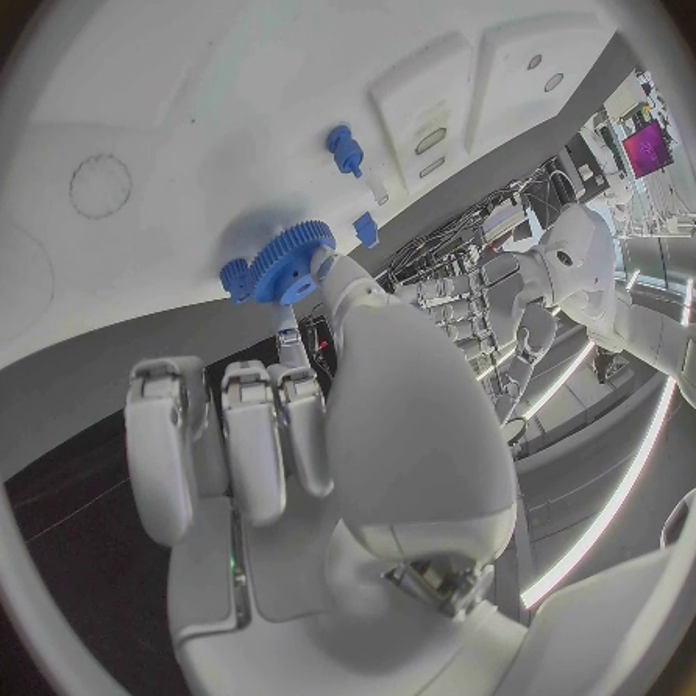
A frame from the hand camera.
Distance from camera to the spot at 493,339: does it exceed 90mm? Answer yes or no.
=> yes
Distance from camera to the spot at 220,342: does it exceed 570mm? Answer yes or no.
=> no
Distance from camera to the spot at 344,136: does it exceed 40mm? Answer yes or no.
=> yes
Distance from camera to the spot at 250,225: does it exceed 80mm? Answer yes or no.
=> yes
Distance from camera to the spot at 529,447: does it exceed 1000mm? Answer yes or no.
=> yes
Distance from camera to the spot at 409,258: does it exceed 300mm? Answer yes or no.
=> yes
